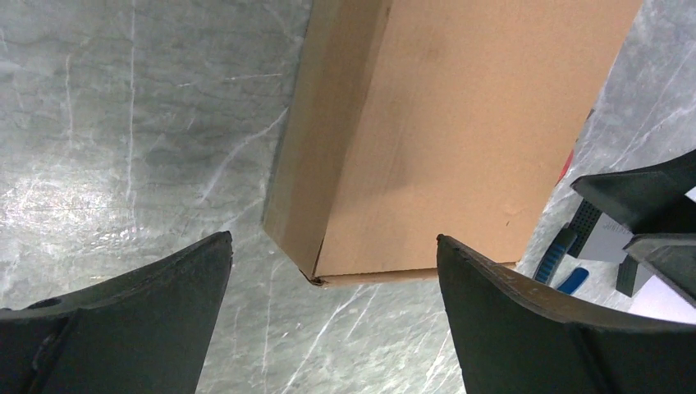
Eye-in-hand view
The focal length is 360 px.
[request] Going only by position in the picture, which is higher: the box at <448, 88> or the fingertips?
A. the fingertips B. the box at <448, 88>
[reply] B. the box at <448, 88>
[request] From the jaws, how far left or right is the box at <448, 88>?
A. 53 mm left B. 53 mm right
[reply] B. 53 mm right
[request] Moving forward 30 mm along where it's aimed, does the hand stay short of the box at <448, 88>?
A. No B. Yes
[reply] B. Yes
